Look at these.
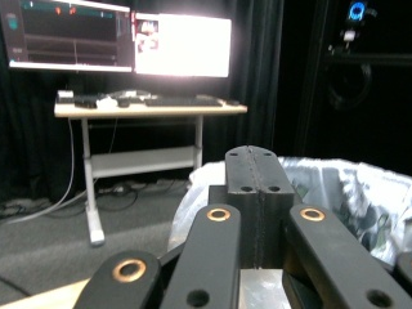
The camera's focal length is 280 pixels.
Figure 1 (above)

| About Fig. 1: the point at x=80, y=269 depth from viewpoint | 4.4 feet |
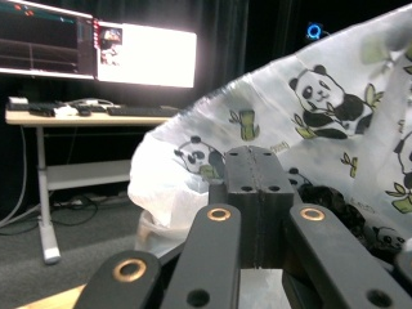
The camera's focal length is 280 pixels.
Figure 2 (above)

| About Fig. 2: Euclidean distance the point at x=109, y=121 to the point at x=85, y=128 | 1.7 feet |
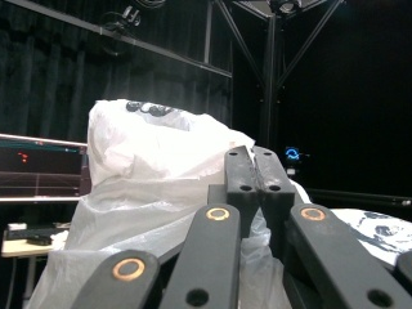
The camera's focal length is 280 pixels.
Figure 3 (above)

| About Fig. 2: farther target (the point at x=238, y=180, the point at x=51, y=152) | the point at x=51, y=152 |
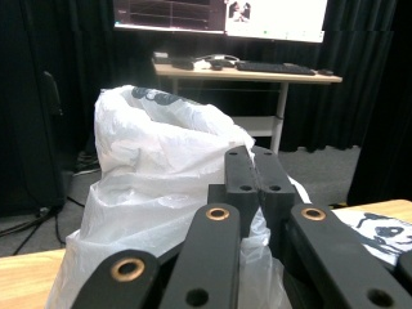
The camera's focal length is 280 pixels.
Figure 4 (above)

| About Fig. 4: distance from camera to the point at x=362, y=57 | 7.0 feet |
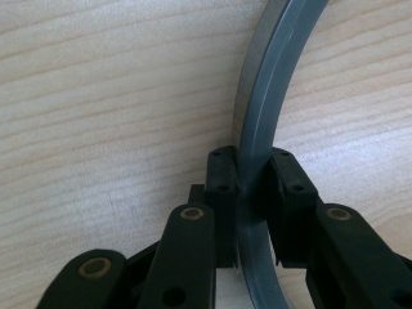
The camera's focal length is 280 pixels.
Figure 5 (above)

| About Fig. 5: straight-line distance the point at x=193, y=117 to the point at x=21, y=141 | 0.2 feet |
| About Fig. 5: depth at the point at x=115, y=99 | 0.4 feet |
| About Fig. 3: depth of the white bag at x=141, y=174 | 0.4 feet |
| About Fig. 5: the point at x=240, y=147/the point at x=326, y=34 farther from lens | the point at x=326, y=34 |
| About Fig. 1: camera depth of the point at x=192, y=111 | 5.0 feet |
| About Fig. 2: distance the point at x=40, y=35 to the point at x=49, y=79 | 0.7 feet |
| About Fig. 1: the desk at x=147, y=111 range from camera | 4.7 feet |
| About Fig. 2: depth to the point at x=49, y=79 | 5.2 feet |
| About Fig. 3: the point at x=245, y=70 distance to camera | 5.0 feet |
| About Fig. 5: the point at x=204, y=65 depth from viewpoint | 0.4 feet |
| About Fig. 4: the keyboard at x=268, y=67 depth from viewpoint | 5.0 feet |
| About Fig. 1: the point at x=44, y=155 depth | 5.9 feet |
